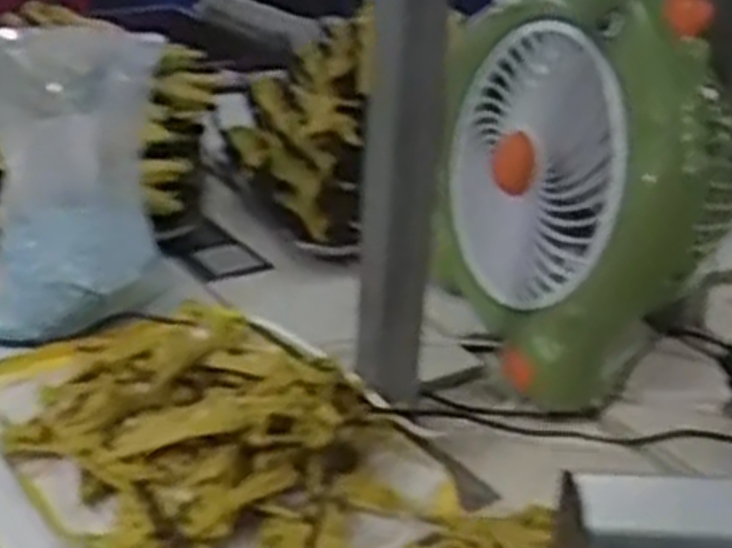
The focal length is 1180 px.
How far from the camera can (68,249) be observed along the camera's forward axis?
2.427 feet

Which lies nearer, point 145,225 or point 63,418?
point 63,418

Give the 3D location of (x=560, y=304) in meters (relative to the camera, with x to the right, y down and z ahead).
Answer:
(0.118, 0.018, 0.718)

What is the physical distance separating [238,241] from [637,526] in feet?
1.856

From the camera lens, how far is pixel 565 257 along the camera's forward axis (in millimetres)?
722

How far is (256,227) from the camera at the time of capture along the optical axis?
0.937m

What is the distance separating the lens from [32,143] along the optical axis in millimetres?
718

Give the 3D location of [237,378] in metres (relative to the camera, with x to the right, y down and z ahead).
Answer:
(-0.074, 0.060, 0.678)

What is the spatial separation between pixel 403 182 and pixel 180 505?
0.205 m

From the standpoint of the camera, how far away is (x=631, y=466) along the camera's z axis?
0.715 meters

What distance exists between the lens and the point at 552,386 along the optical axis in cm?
74.3

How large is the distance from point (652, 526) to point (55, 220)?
456mm

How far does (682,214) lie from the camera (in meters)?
0.661

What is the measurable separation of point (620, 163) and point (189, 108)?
0.464 metres

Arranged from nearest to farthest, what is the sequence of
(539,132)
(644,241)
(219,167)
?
1. (644,241)
2. (539,132)
3. (219,167)

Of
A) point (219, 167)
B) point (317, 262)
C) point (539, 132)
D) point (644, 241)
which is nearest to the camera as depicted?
point (644, 241)

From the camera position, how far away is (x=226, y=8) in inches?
101.22

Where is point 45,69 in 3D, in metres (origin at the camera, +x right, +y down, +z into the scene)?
(-0.185, -0.118, 0.678)

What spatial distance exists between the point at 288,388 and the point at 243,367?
0.131ft

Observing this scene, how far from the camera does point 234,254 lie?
898mm

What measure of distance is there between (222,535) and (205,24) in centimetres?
216.6
